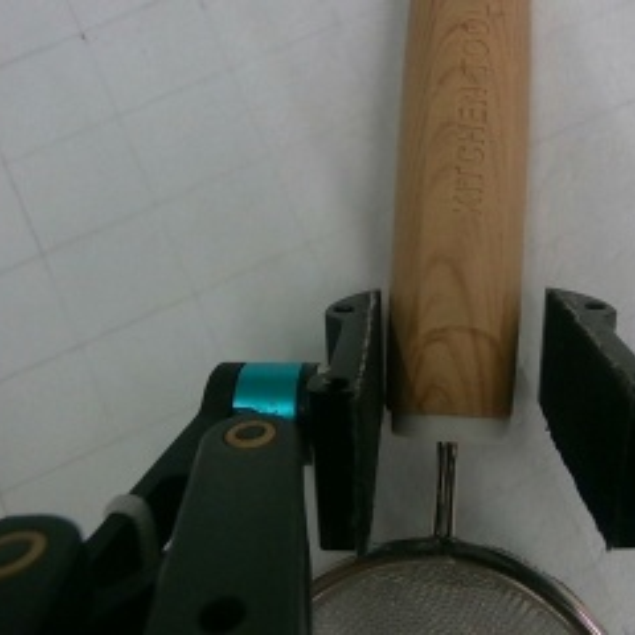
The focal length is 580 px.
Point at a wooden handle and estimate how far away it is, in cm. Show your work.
Location: (464, 112)
Endpoints: (398, 215), (522, 221)
Apparent size = √((522 − 398)² + (221 − 215)²) = 124 px
True size ≈ 1.9 cm
Depth = focal length × true size / apparent size = 580 × 1.9 / 124 = 8.9 cm
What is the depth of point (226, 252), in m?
0.112
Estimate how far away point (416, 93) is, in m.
0.089
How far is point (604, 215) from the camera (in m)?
0.115
